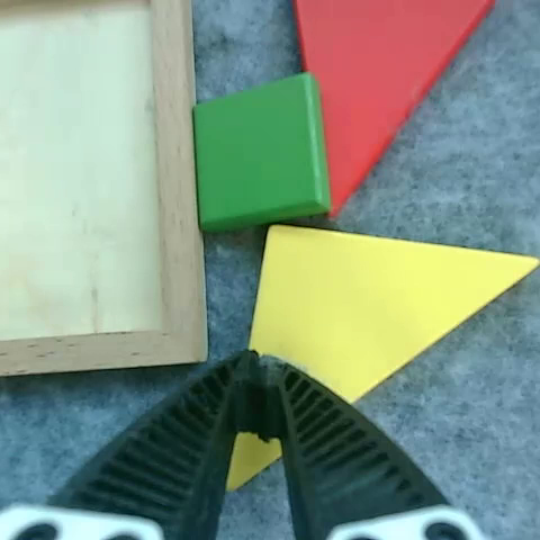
(1) What's the actual width across the green square near <259, 150>? Round it.
Solution: 3 cm
(2) Depth reading at the red triangle near <375, 62>? Round it.
Solution: 13 cm
